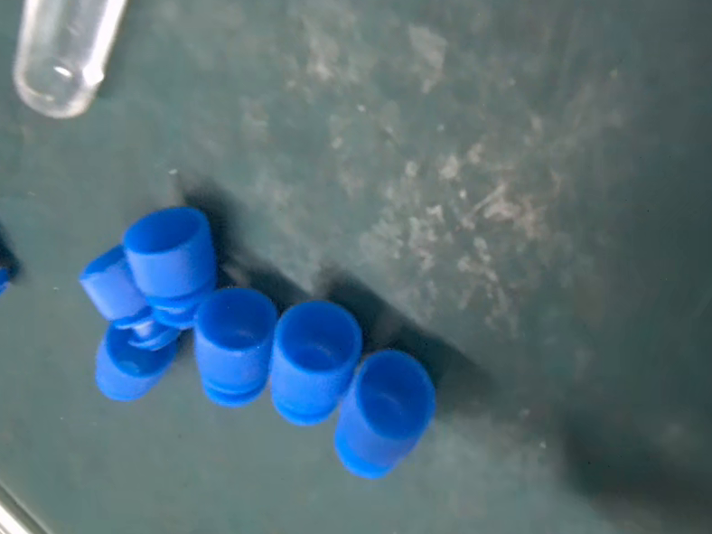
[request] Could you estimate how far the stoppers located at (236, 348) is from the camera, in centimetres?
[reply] 11.5 centimetres.
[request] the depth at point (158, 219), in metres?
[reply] 0.122 metres.
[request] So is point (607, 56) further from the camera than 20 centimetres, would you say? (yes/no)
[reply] No.
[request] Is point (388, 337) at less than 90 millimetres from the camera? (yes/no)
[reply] No.
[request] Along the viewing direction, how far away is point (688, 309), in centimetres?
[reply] 8.3 centimetres.
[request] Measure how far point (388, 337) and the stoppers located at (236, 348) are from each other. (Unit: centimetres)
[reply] 2.8 centimetres.
